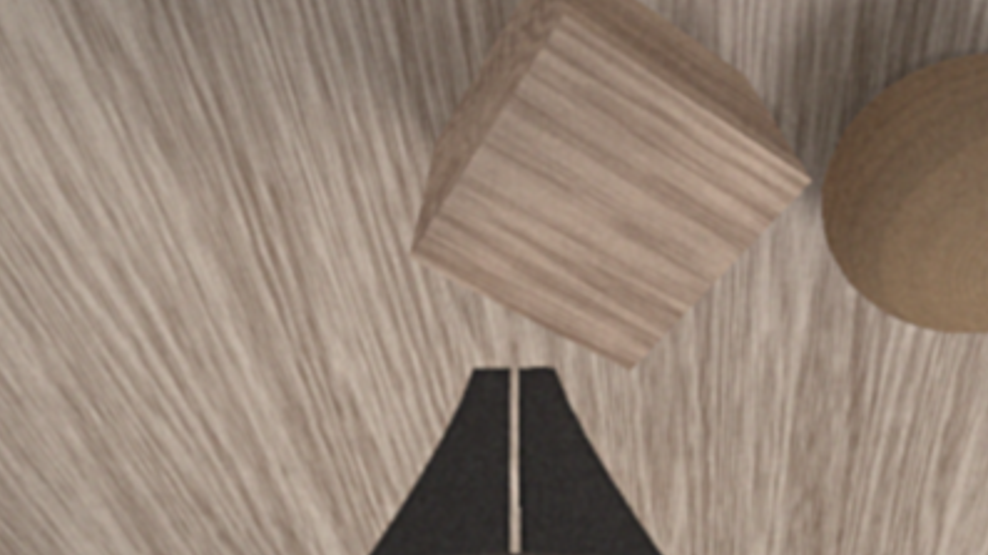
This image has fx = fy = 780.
what's the forward distance to the ball from the fingertips along the tool axis
Measure in centimeters. Answer: 3cm
Left or right: which way must the jaws travel to line up with the block? Answer: Right
How much reach is still needed along the approach axis to get level with the block, in centimeters? Answer: 3cm
how far sideways is the ball from the tool tip
Measure in centimeters. Answer: 8cm right
